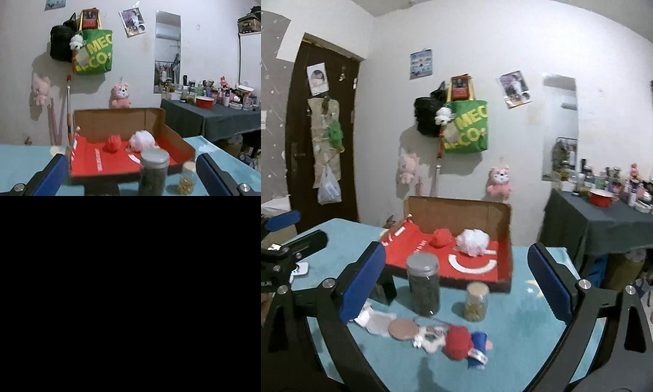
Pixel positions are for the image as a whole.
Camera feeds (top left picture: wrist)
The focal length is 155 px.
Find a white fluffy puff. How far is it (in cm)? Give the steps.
Location: (143, 141)
Endpoints: (129, 144), (153, 138)
Span in pixels = sqrt((153 - 129)^2 + (144 - 138)^2) = 25 px
Physical span ≈ 9.0 cm
Distance = focal length * physical span / span in pixels = 155 * 9.0 / 25 = 55.8 cm
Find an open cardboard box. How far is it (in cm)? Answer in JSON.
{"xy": [131, 127], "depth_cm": 62.4}
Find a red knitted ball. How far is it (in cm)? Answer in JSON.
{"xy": [114, 143], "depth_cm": 51.4}
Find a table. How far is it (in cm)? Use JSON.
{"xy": [5, 162], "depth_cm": 37.5}
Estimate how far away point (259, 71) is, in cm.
139.7
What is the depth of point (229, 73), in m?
1.721
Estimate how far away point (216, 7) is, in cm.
146.9
